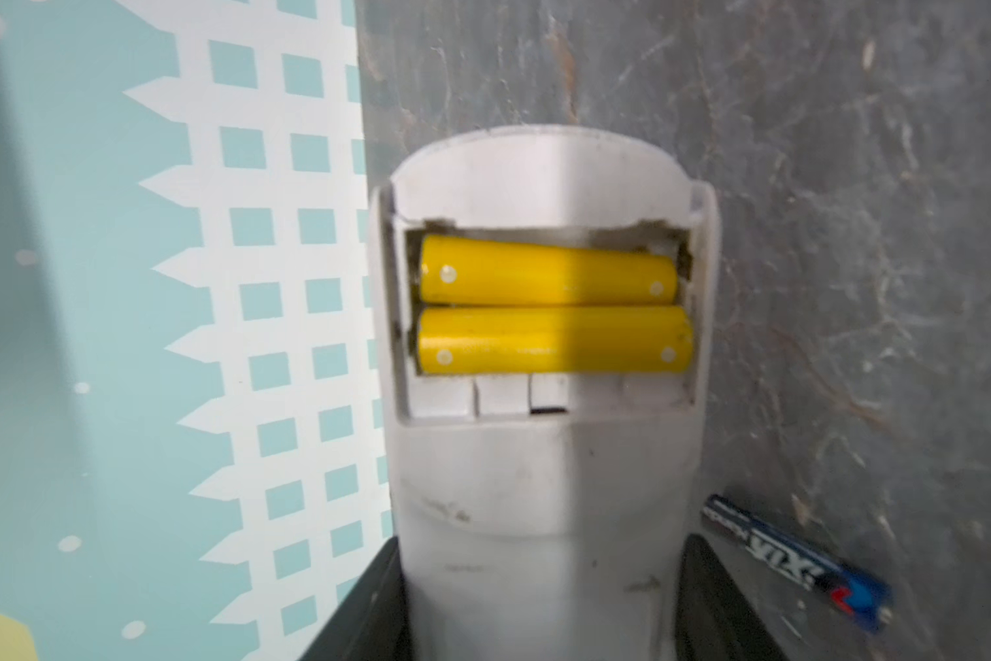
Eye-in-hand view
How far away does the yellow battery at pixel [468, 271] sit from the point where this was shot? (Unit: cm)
It's roughly 7.0 centimetres from the lens.

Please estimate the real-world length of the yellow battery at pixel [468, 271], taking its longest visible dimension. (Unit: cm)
It's 4.2 centimetres long.

